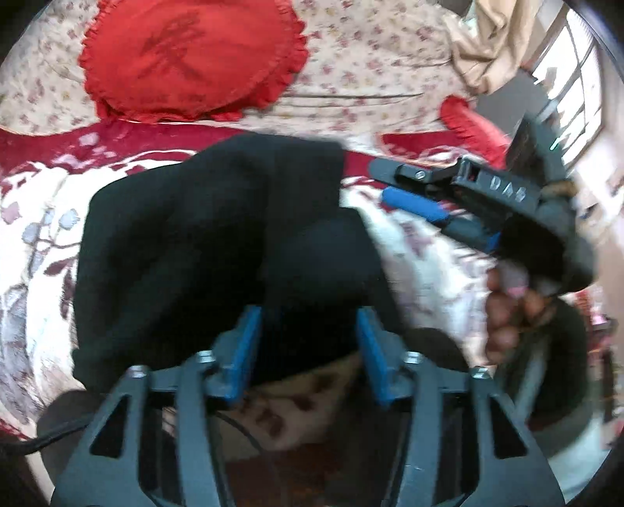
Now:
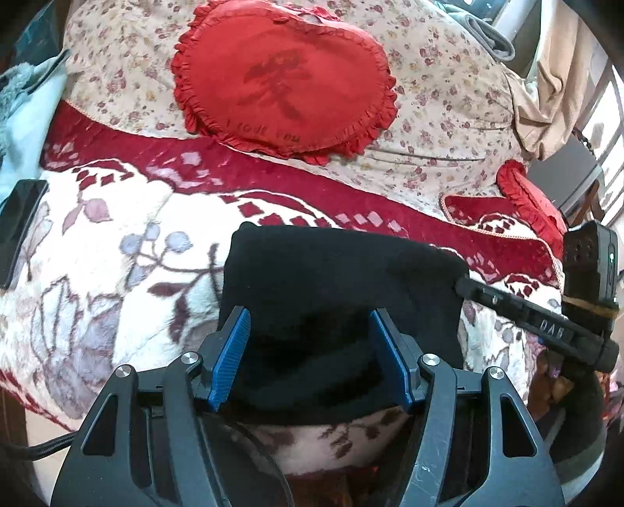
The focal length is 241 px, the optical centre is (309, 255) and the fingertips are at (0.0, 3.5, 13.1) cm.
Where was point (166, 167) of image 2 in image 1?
[65, 153]
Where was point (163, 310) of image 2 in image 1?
[55, 289]
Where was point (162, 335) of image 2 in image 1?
[56, 314]
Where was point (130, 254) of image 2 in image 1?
[30, 242]
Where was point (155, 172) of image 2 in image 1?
[55, 162]
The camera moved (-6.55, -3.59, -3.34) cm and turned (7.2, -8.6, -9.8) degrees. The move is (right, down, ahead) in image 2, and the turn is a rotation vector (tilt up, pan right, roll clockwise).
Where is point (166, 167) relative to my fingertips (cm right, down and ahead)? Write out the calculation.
In image 1: (65, 153)
Lens distortion: too large to triangulate
Depth by eye ≈ 23.5 cm
Right of the camera ≈ -16.9 cm
Down from the camera ≈ -10.5 cm
From the fingertips = (right, down, depth) - fingertips = (-16.9, -10.5, 23.5) - (0.0, 3.5, 13.1) = (-16.9, -14.0, 10.4) cm
Between the fingers? no
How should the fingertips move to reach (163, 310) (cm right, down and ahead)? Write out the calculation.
In image 1: (55, 289)
Lens distortion: too large to triangulate
Depth by eye ≈ 16.3 cm
Right of the camera ≈ -11.6 cm
Down from the camera ≈ 4.4 cm
From the fingertips = (right, down, depth) - fingertips = (-11.6, 4.4, 16.3) - (0.0, 3.5, 13.1) = (-11.6, 0.9, 3.2) cm
Between the fingers? no
